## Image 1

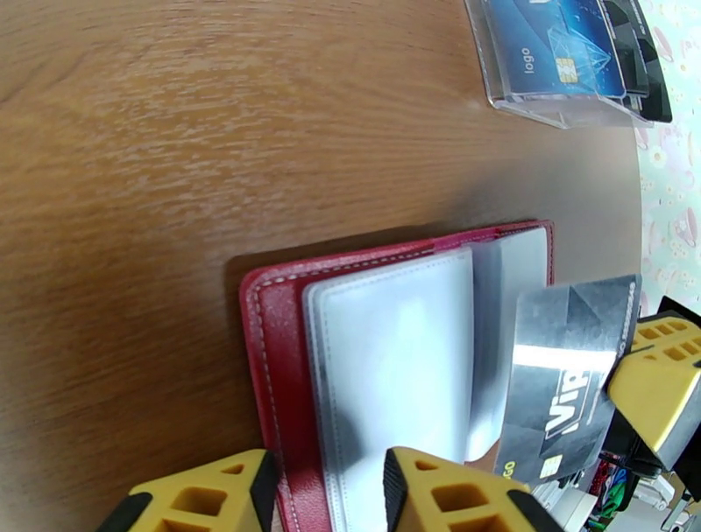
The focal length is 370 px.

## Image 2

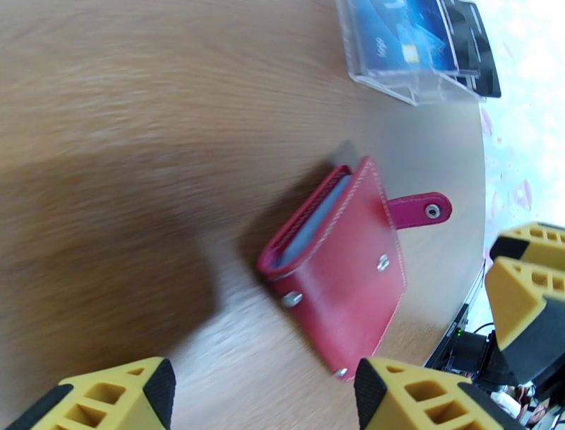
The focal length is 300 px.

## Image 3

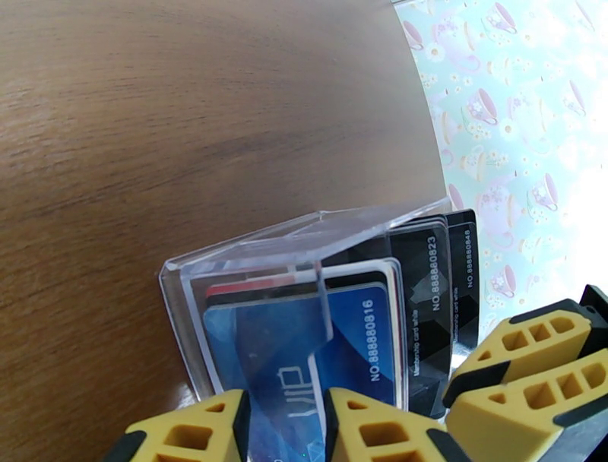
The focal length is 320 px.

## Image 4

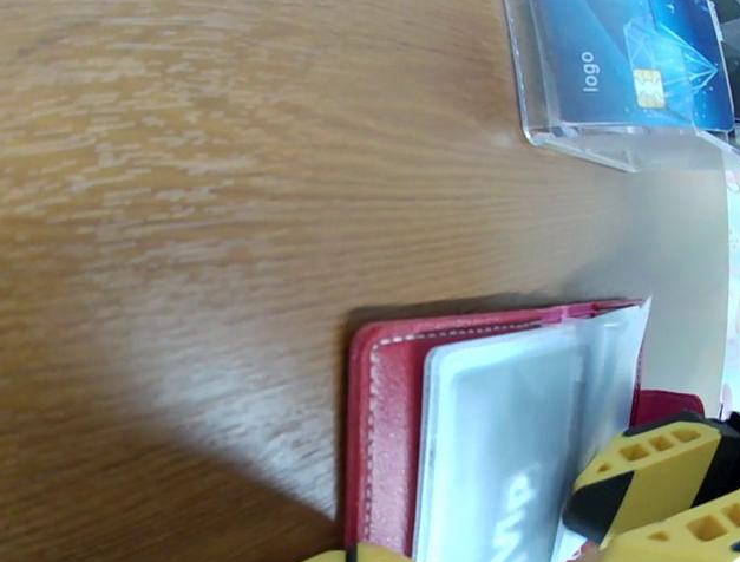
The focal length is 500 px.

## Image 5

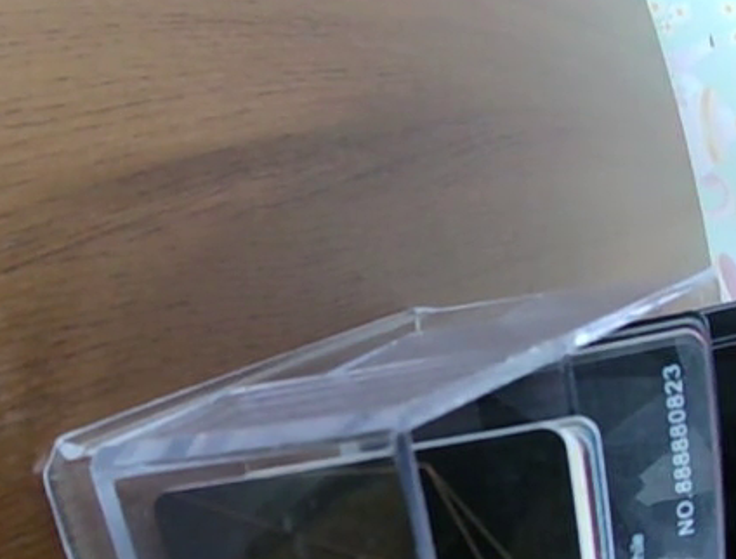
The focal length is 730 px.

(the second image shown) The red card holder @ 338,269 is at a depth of 12.6 cm.
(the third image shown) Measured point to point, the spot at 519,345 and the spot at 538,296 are 54.6 cm apart.
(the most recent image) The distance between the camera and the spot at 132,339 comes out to 10.2 cm.
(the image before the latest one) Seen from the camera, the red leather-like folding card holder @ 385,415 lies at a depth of 8.5 cm.
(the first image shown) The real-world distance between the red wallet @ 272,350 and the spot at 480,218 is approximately 8.9 cm.
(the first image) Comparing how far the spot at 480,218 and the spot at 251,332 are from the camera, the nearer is the spot at 251,332.
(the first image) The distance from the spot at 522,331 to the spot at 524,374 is 1.5 cm.
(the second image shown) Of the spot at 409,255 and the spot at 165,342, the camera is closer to the spot at 165,342.
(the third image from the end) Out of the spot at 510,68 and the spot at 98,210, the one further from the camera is the spot at 510,68.
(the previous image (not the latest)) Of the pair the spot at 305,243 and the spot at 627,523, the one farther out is the spot at 627,523.
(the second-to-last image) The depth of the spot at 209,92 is 6.2 cm.
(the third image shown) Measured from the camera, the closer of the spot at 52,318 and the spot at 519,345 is the spot at 52,318.
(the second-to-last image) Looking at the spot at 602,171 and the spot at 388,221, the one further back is the spot at 602,171.
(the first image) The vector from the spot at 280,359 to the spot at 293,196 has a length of 3.8 cm.
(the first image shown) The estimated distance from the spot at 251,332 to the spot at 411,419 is 5.6 cm.
